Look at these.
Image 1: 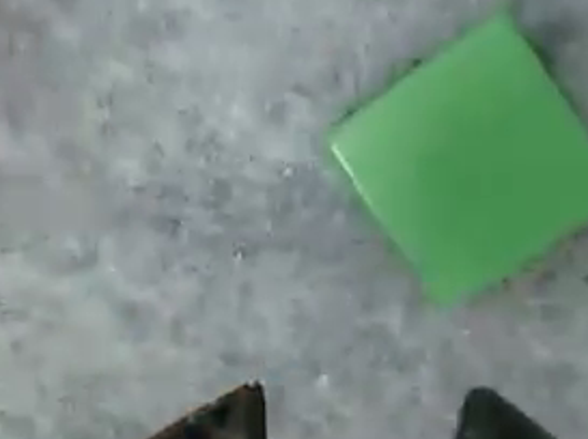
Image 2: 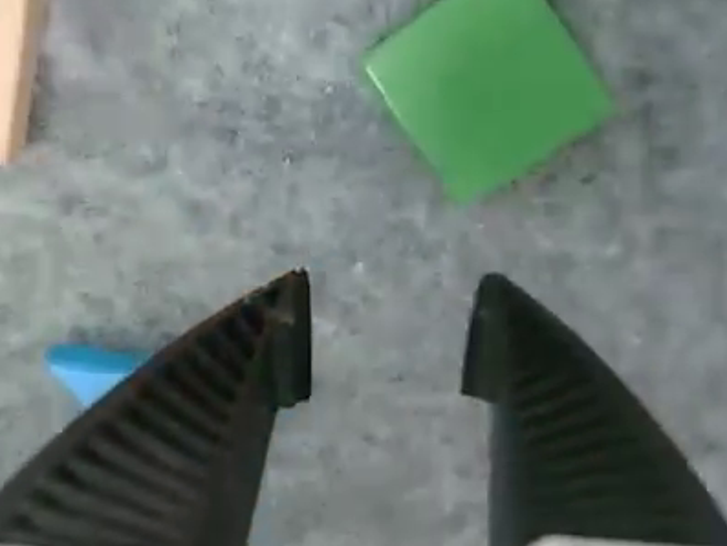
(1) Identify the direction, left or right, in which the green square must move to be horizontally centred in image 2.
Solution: left
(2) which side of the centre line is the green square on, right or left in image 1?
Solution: right
